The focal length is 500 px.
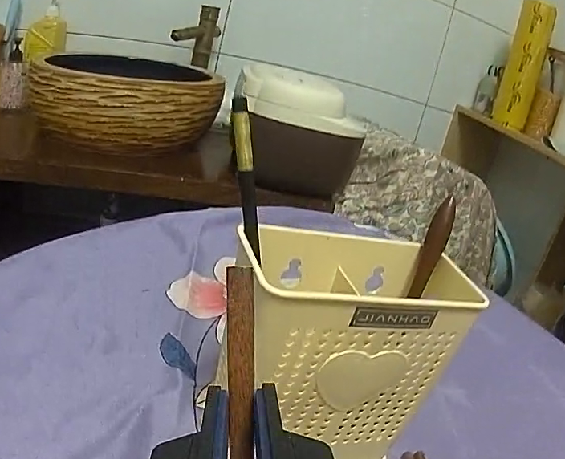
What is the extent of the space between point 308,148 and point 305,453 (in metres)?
0.728

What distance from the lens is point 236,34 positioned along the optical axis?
1153mm

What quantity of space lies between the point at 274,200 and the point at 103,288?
430 millimetres

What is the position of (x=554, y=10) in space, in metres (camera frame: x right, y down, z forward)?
(0.715, -0.582, 1.052)

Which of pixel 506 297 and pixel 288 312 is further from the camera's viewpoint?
pixel 506 297

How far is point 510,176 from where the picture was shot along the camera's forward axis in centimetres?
136.7

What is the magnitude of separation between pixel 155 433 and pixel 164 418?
0.016 meters

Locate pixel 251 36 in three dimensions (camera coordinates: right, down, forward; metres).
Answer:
(-0.070, -0.483, 1.164)

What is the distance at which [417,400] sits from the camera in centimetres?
30.0

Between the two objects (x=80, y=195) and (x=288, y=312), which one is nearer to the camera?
(x=288, y=312)

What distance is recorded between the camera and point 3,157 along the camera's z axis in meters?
0.713

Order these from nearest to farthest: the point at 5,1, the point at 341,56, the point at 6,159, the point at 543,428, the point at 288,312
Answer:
the point at 288,312 < the point at 543,428 < the point at 6,159 < the point at 5,1 < the point at 341,56

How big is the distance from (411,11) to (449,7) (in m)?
0.121

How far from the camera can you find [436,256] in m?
0.315

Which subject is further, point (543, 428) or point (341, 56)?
point (341, 56)

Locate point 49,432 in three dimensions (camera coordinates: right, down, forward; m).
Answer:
(-0.152, 0.132, 0.278)

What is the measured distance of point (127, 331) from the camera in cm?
39.5

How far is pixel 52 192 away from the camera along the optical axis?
112.9 centimetres

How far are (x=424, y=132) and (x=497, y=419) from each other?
1.091 meters

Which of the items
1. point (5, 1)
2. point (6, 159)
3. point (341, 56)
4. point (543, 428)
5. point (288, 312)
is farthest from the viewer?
point (341, 56)

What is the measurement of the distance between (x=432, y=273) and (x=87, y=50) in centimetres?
105.8

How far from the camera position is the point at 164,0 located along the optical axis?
1074 millimetres

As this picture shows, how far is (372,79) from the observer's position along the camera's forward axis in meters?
1.280
